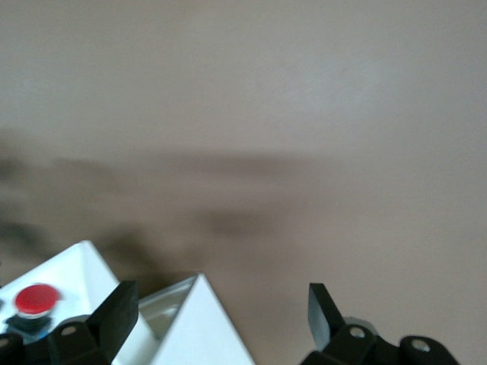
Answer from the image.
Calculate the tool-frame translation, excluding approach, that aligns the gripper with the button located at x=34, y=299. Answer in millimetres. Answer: Left by 205 millimetres; down by 74 millimetres.
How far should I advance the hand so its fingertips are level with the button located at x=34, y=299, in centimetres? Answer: Around 13 centimetres.
